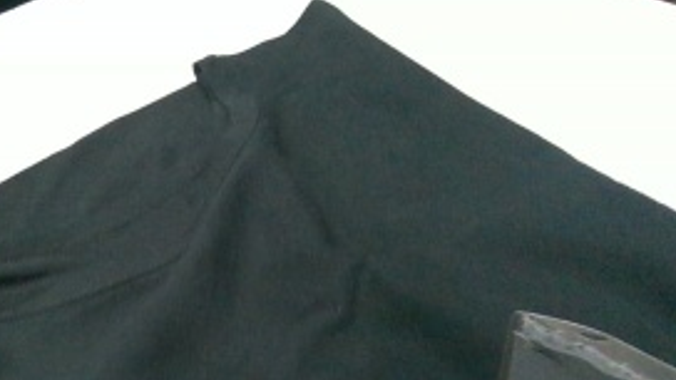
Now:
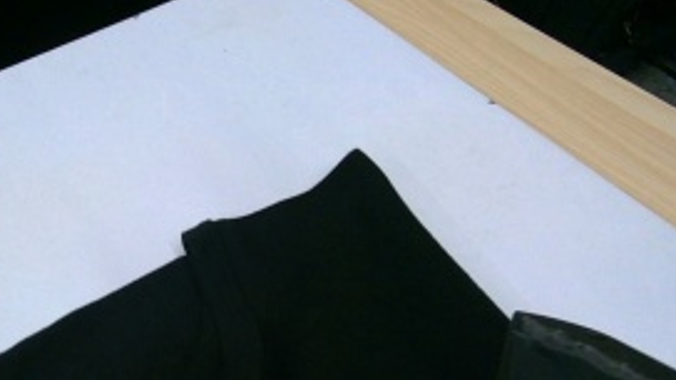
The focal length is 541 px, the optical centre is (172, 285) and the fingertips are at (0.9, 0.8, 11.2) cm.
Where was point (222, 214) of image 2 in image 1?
[222, 51]
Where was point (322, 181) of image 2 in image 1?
[295, 25]
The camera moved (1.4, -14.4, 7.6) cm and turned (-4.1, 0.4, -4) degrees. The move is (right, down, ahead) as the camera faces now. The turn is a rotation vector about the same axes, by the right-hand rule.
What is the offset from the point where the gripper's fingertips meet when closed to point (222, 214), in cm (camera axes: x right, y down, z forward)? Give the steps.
In image 1: (222, 51)
Lens distortion: small
With the camera's turn undone = (222, 51) rotated by (4.1, -0.4, 4) degrees = (238, 8)
Disparity in y = 8 - 214 = -206 px
Pixels from centre = 8 - 285 = -277 px
Depth = (focal length * move down - pixels from centre * move ahead) / disparity = (541 * (-14.4) - (-277) * 7.6) / (-206) = (-7790.4 - (-2105.2)) / (-206) = -5685.2 / (-206) = 27.6 cm
Right of the camera = (x - centre x) * depth / focal length = (222 - 172) * 27.6 / 541 = 2.6 cm
Down from the camera = (y - centre y) * depth / focal length = (214 - 285) * 27.6 / 541 = -3.6 cm
Offset = (right, down, depth) - fingertips = (2.6, -3.6, 27.6) - (0.9, 0.8, 11.2) = (1.7, -4.4, 16.4) cm
Between the fingers? no
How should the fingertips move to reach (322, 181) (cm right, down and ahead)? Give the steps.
In image 1: (295, 25)
Lens distortion: small
With the camera's turn undone = (295, 25) rotated by (4.1, -0.4, 4) degrees = (315, -14)
Disparity in y = -14 - 181 = -195 px
Pixels from centre = -14 - 285 = -299 px
Depth = (focal length * move down - pixels from centre * move ahead) / disparity = (541 * (-14.4) - (-299) * 7.6) / (-195) = (-7790.4 - (-2272.4)) / (-195) = -5518 / (-195) = 28.3 cm
Right of the camera = (x - centre x) * depth / focal length = (322 - 172) * 28.3 / 541 = 7.8 cm
Down from the camera = (y - centre y) * depth / focal length = (181 - 285) * 28.3 / 541 = -5.4 cm
Offset = (right, down, depth) - fingertips = (7.8, -5.4, 28.3) - (0.9, 0.8, 11.2) = (6.9, -6.2, 17.1) cm
Between the fingers? no
